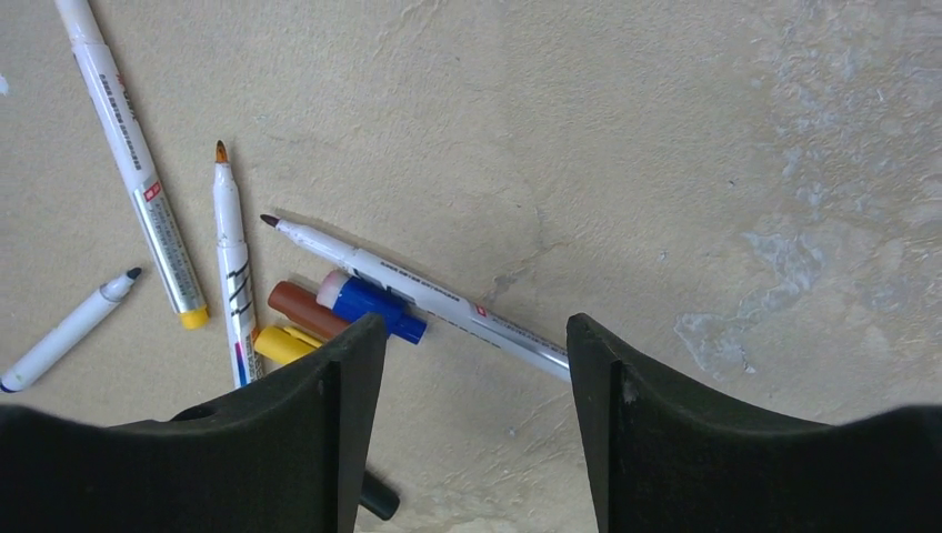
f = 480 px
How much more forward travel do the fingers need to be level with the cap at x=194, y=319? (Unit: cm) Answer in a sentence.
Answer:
Moving straight along its axis, the tool tip reaches the level of the cap at x=194, y=319 after 1.7 cm.
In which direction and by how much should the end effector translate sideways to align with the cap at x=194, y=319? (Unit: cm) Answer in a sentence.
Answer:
In the left-right direction, the cap at x=194, y=319 is displaced from the claw by 10.6 cm left.
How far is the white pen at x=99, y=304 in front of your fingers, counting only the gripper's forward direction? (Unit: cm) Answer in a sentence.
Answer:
Measured along the approach axis, the fingertips are short of the white pen at x=99, y=304 by 2.3 cm.
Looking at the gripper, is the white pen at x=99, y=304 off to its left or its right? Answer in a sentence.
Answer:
To bring the tool in line with the white pen at x=99, y=304, nudge it left.
